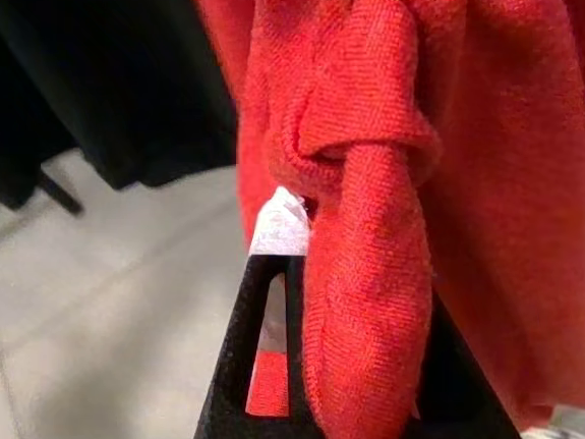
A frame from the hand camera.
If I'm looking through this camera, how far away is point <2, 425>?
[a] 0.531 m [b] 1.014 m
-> b
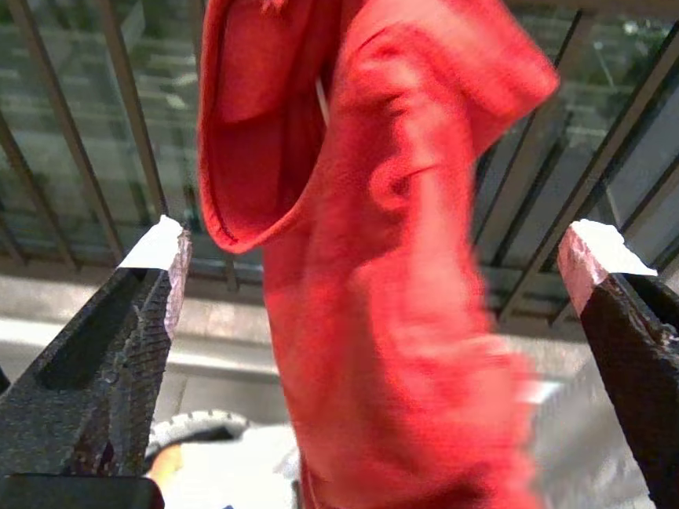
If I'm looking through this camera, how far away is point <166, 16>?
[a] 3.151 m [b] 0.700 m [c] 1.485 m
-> b
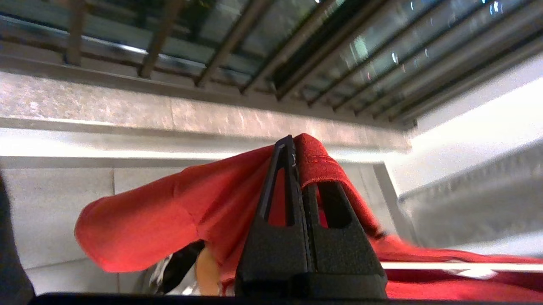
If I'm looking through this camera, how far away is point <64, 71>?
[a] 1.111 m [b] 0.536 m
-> b
